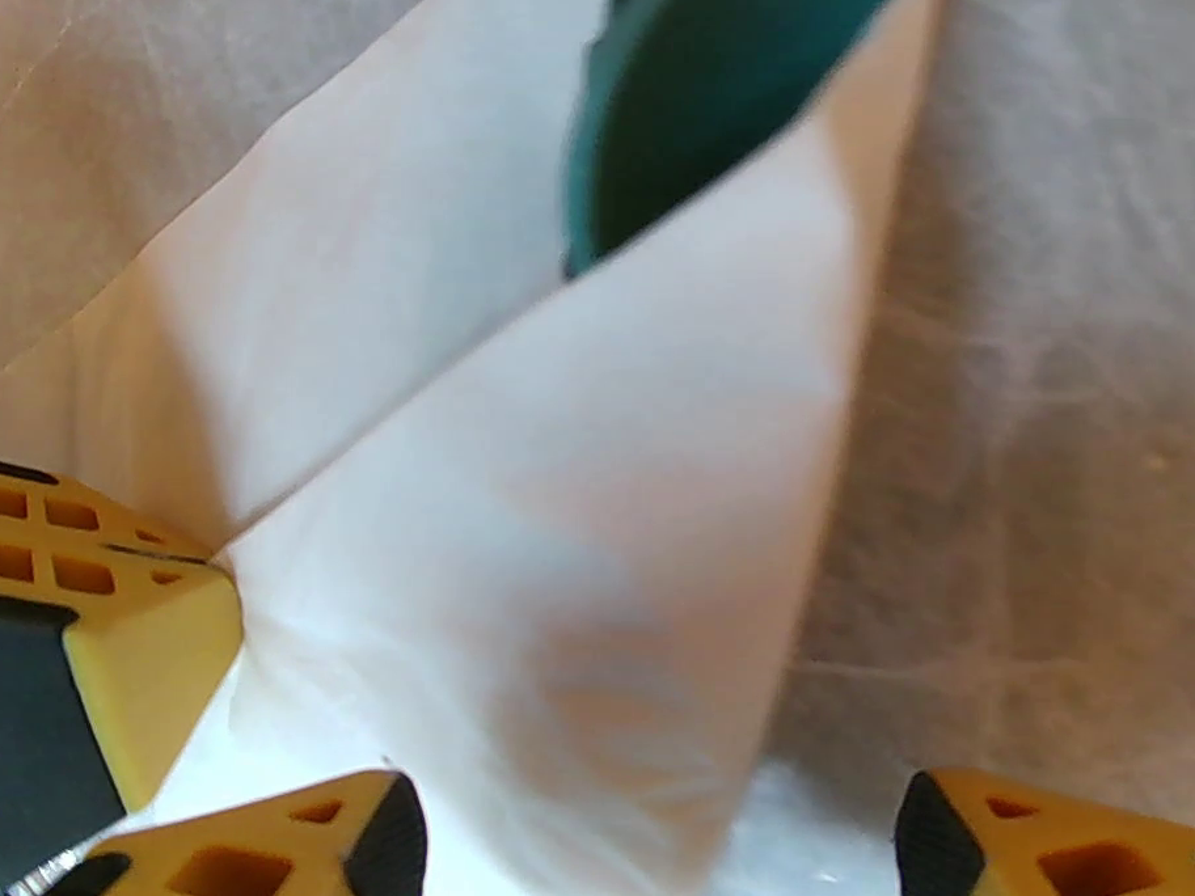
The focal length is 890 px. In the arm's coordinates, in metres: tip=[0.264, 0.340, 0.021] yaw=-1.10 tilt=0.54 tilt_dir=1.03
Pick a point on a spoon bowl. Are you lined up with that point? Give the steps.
Spoon bowl: pixel (737, 53)
Spot straight below the gripper: (700, 737)
Error right in the image ≈ 0.006 m
Error up in the image ≈ 0.081 m
Image right, in the arm's axes = (cos(yaw), sin(yaw)) = (cos(-1.10), sin(-1.10)) = (0.454, -0.891)
Image up, in the arm's axes = (-sin(yaw), cos(yaw)) = (0.891, 0.454)
Move = error right × image right + error up × image up = 0.006 × (0.454, -0.891) + 0.081 × (0.891, 0.454) = (0.075, 0.031) m
Goal = tip + move = (0.264, 0.340) + (0.075, 0.031) = (0.339, 0.371) m
Length of the move = √(0.075² + 0.031²) = 0.081 m
Lined up (within 0.02 m)? 0.081 ≥ 0.02, so no
